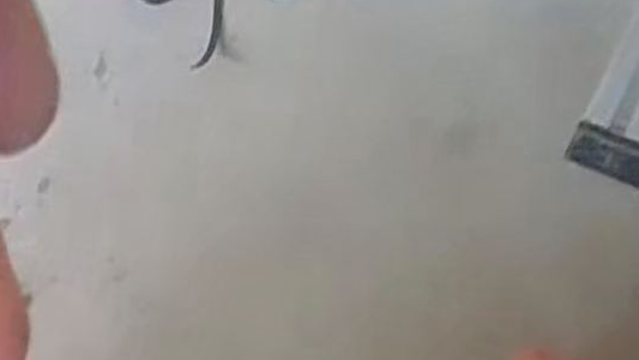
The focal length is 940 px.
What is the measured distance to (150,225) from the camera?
0.66 metres

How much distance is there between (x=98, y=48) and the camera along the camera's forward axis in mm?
737

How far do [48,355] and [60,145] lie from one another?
0.548 feet

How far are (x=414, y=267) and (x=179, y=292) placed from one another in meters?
0.16

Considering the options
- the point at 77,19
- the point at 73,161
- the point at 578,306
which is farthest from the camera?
the point at 77,19

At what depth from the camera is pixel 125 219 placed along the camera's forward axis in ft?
2.17

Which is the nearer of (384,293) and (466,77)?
(384,293)

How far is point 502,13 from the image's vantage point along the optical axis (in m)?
0.73

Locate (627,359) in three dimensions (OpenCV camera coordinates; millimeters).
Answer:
(191, 112, 594)

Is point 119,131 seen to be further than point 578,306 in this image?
Yes

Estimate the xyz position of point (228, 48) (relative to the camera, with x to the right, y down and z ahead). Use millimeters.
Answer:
(-71, -102, 733)

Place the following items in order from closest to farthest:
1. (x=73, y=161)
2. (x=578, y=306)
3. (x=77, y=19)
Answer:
(x=578, y=306) → (x=73, y=161) → (x=77, y=19)

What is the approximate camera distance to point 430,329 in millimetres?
626

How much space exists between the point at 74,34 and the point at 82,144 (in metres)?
0.10

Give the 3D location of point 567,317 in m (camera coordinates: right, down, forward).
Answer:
(0.159, 0.088, 0.613)

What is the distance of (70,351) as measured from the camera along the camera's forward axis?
608 millimetres

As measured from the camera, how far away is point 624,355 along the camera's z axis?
59.5 cm

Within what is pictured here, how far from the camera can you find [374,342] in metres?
0.63

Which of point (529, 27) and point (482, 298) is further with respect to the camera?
point (529, 27)

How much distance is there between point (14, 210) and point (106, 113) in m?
0.10

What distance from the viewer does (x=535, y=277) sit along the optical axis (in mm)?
631

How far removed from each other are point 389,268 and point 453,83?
0.15 m

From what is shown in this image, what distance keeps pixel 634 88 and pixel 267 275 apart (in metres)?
0.34
